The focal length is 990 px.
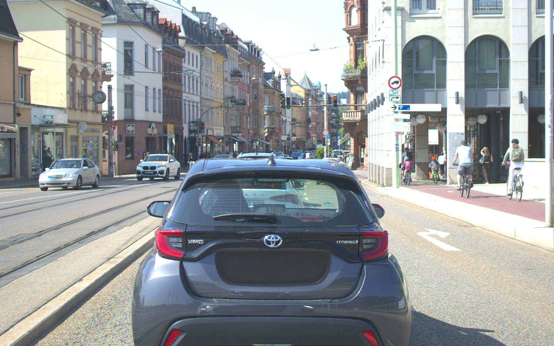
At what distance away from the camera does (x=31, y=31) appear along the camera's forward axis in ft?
219

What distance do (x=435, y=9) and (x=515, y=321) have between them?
37.1 meters

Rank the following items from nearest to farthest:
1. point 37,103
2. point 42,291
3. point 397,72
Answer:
point 42,291 < point 397,72 < point 37,103

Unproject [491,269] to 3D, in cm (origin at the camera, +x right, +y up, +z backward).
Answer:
(295, -136, -1348)

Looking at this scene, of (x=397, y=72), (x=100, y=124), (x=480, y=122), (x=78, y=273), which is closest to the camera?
(x=78, y=273)

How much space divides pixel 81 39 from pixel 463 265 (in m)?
57.5

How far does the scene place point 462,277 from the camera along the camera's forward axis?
12501mm

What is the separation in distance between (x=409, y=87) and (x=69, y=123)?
29.1m

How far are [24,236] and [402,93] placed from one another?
25.9m

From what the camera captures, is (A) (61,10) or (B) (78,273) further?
(A) (61,10)

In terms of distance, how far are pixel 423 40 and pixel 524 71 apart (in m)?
4.71

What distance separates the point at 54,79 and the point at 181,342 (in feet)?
207

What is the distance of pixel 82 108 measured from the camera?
68.2 m

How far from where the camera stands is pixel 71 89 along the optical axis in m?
66.7

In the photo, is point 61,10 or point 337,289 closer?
point 337,289

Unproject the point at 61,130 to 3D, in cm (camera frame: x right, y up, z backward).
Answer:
(-1440, 264, -6676)

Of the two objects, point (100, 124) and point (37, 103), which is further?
point (100, 124)

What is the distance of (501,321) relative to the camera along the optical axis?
9.29 meters

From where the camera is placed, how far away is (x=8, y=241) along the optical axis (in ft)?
54.2

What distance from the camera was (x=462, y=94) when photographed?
44.7m

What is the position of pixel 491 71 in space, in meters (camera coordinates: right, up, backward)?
(9.82, 4.42, -44.90)

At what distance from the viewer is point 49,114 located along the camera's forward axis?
61851 mm

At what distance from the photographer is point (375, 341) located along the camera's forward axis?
590cm
